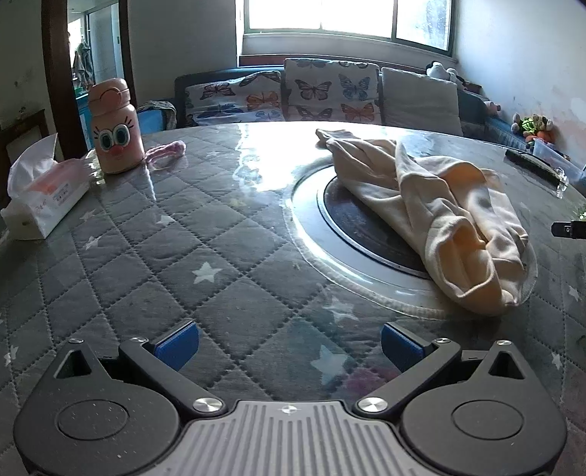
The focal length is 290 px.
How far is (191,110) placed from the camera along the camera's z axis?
1600mm

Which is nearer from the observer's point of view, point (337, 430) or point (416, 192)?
point (337, 430)

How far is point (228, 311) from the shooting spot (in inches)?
7.65

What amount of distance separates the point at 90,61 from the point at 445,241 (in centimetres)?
452.4

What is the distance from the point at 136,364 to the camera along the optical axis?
7.3 cm

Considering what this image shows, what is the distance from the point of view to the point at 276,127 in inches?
21.36

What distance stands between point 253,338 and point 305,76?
180.7 cm

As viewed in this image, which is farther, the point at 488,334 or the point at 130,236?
the point at 130,236

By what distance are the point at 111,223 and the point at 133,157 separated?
6.80 inches

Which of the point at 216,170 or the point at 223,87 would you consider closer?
the point at 216,170

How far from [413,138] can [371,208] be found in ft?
1.114

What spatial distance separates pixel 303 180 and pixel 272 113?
57.75 inches

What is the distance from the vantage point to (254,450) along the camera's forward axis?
44 mm

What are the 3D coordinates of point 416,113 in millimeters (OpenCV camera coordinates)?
(846, -870, 1677)

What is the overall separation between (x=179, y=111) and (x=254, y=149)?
60.95 inches

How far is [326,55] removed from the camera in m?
2.135

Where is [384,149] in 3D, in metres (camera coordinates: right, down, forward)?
(0.139, -0.135, 0.399)

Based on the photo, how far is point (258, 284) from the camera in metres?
0.216

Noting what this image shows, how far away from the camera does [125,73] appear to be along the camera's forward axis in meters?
1.603

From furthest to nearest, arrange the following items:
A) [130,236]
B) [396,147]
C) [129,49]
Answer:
1. [129,49]
2. [396,147]
3. [130,236]

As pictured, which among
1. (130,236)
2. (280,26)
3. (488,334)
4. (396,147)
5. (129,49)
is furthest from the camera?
(280,26)

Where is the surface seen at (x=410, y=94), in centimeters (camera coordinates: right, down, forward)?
(80.5, -100.1, 164.1)

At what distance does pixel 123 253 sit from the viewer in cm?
24.1
